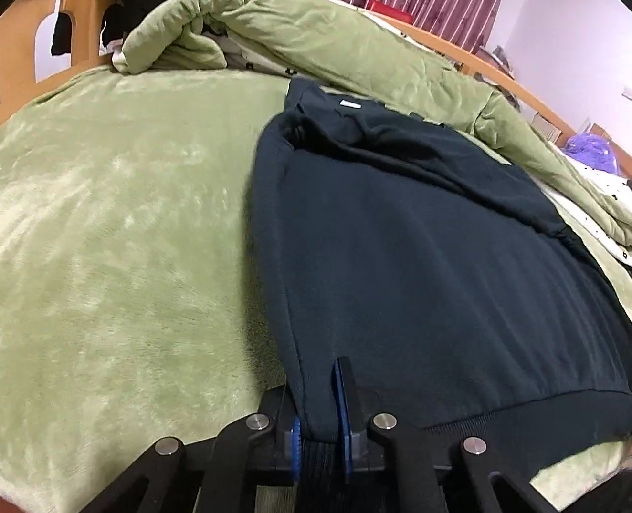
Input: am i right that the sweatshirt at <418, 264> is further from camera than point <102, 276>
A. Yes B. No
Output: A.
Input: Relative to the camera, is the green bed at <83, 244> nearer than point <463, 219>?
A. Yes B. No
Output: A.
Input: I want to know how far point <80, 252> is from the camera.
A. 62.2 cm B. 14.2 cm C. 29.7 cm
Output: B.
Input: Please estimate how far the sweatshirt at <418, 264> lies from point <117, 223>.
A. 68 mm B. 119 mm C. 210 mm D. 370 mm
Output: C.
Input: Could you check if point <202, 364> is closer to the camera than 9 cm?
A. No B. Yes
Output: A.
